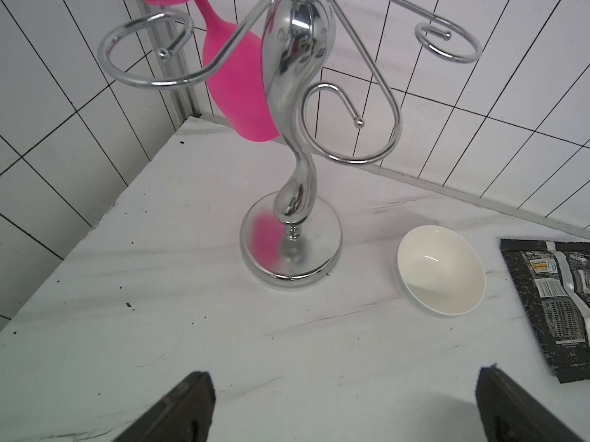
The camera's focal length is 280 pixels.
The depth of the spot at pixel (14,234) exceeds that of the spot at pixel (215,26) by one hundred thirty-two millimetres.
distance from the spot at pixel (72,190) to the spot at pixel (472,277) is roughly five hundred forty-five millimetres
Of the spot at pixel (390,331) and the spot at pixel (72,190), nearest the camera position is the spot at pixel (390,331).
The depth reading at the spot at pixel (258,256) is three hundred eighty-seven millimetres.
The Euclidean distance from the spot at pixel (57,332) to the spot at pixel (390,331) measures three hundred eighty-five millimetres.
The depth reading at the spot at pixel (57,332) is three hundred fifty millimetres.
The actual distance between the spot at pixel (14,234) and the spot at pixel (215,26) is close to three hundred twenty-five millimetres.
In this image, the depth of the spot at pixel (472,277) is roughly three hundred thirty-seven millimetres.
